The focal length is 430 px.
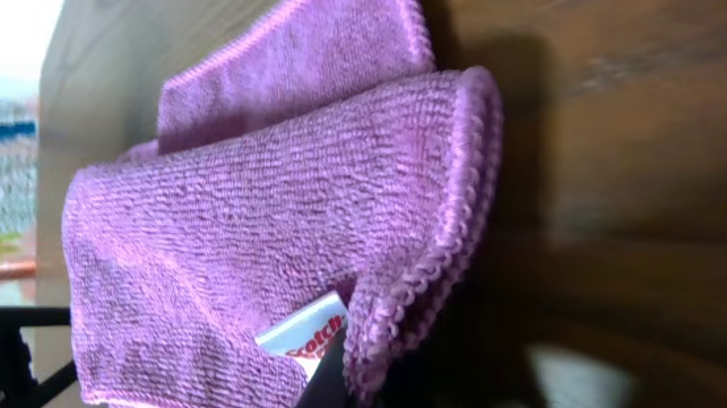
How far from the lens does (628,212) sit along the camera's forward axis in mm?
65

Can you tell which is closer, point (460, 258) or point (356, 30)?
point (460, 258)

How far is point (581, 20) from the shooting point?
0.233 ft

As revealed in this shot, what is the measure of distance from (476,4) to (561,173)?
1.54 inches

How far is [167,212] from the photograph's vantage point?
146 millimetres

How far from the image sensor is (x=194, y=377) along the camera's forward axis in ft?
0.47

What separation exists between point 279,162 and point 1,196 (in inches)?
41.01

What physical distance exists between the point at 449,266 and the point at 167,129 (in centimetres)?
15.7

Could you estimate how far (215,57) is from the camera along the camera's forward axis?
0.17m

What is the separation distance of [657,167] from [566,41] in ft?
0.09

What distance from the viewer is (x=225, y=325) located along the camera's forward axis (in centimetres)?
13.6

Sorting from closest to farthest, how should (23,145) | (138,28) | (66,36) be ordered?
(138,28) → (66,36) → (23,145)

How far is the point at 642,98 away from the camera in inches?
2.52

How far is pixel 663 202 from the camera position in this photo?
0.06 metres

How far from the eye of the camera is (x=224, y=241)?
130 millimetres

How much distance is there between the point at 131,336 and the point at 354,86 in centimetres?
13.5

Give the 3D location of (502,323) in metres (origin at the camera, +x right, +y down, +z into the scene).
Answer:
(0.026, 0.023, 0.081)

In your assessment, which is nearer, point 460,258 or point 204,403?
point 460,258

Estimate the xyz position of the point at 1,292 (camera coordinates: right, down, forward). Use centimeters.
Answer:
(-74.7, 18.4, 87.7)

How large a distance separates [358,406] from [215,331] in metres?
0.09

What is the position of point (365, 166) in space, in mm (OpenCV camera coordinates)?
(0, -8, 95)

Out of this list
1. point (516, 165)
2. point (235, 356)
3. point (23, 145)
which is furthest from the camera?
point (23, 145)

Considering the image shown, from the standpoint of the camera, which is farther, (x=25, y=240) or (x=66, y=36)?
(x=25, y=240)
